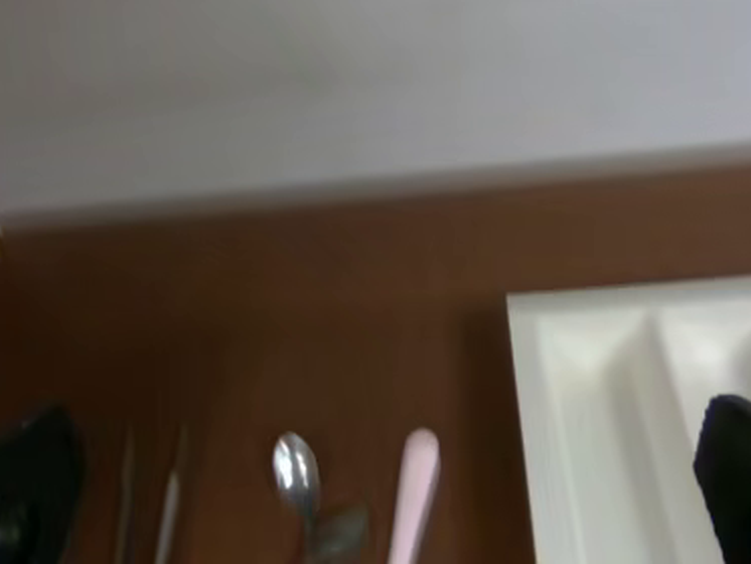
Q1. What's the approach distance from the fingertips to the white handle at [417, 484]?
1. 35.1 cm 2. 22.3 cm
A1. 2. 22.3 cm

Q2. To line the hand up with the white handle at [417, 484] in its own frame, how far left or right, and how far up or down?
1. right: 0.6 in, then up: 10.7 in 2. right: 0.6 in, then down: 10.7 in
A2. 2. right: 0.6 in, then down: 10.7 in

